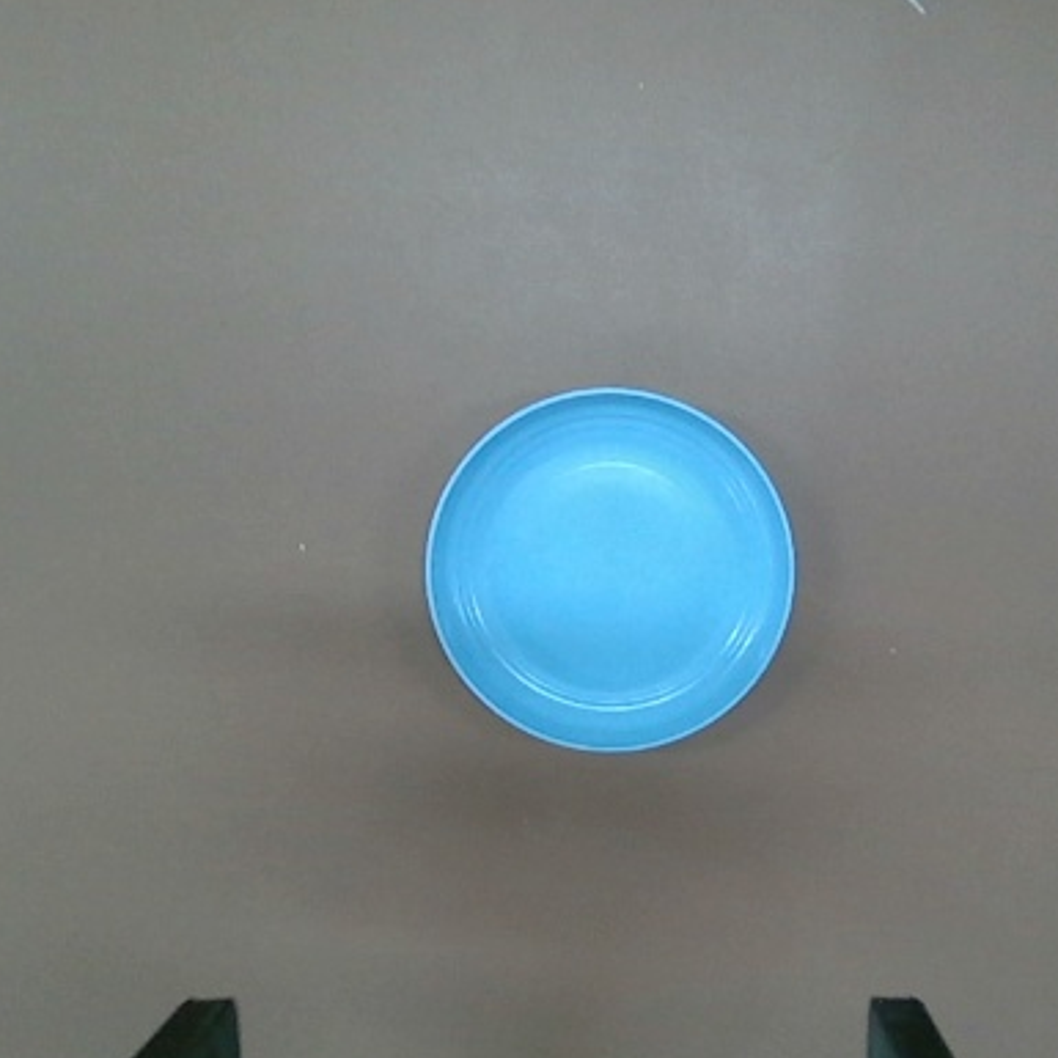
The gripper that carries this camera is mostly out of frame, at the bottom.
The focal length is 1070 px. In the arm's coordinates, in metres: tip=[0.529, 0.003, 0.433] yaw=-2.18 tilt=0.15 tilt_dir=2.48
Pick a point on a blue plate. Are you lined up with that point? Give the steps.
Blue plate: pixel (611, 539)
Spot straight below the gripper: (609, 547)
Gap right in the image ≈ 0.001 m
Gap up in the image ≈ 0.003 m
Image right, in the arm's axes = (cos(yaw), sin(yaw)) = (cos(-2.18), sin(-2.18)) = (-0.572, -0.820)
Image up, in the arm's axes = (-sin(yaw), cos(yaw)) = (0.820, -0.572)
Move = gap right × image right + gap up × image up = 0.001 × (-0.572, -0.820) + 0.003 × (0.820, -0.572) = (0.002, -0.003) m
Target = tip + move = (0.529, 0.003) + (0.002, -0.003) = (0.531, 0.000) m
Distance to move = √(0.002² + (-0.003)²) = 0.004 m
Lined up (within 0.02 m)? 0.004 < 0.02, so yes
